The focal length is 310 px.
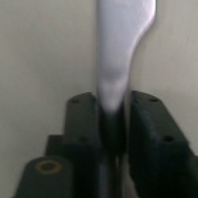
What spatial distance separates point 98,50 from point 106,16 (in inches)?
0.60

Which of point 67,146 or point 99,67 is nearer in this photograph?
point 67,146

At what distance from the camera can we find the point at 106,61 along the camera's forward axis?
0.097 metres

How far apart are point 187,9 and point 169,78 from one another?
0.083 ft

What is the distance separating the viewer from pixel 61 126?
122 millimetres

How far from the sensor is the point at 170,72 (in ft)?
0.372

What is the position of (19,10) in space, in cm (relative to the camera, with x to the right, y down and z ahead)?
(-3.2, -3.6, 12.2)

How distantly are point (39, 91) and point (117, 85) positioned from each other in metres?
0.040

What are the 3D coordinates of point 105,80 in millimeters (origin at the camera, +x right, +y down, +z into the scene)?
(2, -6, 97)

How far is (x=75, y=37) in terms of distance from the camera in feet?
0.390

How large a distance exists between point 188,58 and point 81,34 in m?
0.041

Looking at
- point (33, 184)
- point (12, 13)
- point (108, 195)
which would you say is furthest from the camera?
point (12, 13)

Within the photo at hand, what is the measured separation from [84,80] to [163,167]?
52mm

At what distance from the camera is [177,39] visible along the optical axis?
4.42 inches

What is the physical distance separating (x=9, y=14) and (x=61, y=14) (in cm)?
2.2

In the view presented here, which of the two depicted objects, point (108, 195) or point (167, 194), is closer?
point (167, 194)

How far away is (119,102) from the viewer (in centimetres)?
9.7

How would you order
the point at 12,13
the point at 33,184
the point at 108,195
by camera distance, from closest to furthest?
the point at 33,184 → the point at 108,195 → the point at 12,13

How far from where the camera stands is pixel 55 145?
8.4 cm

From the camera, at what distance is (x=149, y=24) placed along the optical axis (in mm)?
102

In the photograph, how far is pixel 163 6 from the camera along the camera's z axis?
0.352 feet

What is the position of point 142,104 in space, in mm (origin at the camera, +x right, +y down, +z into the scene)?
(12, 1, 90)
